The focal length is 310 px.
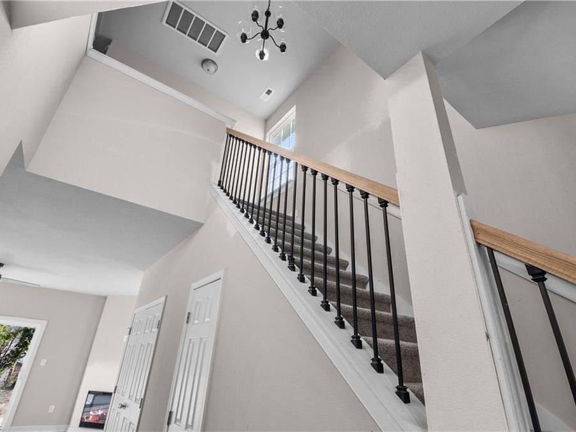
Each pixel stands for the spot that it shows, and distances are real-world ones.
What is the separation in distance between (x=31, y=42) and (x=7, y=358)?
302 inches

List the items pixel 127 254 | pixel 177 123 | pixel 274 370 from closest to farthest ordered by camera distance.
pixel 274 370
pixel 177 123
pixel 127 254

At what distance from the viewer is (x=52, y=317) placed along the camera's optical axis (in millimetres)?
6605

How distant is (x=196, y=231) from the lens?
135 inches

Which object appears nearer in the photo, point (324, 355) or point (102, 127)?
point (324, 355)

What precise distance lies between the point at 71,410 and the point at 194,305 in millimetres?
5858

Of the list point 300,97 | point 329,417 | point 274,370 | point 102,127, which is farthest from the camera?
point 300,97

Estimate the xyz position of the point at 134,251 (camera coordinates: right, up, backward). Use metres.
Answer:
(-2.05, -0.48, -4.14)

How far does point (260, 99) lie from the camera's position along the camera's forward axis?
612 centimetres

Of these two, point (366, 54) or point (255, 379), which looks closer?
point (366, 54)

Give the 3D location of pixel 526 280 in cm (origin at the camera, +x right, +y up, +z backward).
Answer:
(142, -39, -182)

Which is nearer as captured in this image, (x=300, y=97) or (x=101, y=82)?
(x=101, y=82)

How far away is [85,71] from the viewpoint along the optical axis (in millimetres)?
2936

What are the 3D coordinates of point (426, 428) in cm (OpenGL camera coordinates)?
(45, -70, -101)

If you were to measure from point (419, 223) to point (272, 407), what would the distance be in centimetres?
116

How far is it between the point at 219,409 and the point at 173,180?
220cm

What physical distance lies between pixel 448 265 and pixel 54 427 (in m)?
8.22

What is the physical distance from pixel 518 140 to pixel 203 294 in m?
2.73

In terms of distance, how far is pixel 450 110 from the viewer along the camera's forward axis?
8.65ft

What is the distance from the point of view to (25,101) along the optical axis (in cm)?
171

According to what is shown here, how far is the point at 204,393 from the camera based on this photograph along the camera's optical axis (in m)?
2.13

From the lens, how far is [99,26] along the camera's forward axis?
4.91 metres

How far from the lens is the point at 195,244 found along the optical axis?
332 cm
